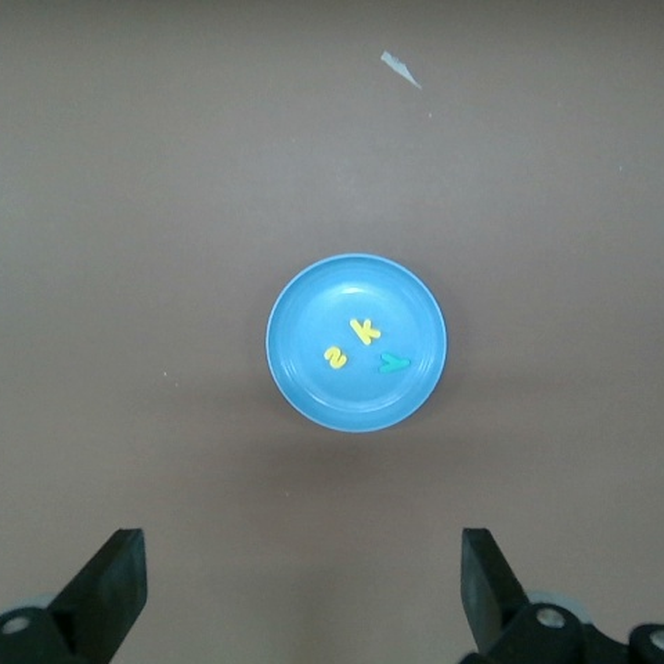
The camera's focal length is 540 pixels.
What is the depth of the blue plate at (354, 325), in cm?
59.1
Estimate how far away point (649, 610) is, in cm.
64.0
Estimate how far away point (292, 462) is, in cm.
63.3
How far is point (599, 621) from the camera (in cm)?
64.4
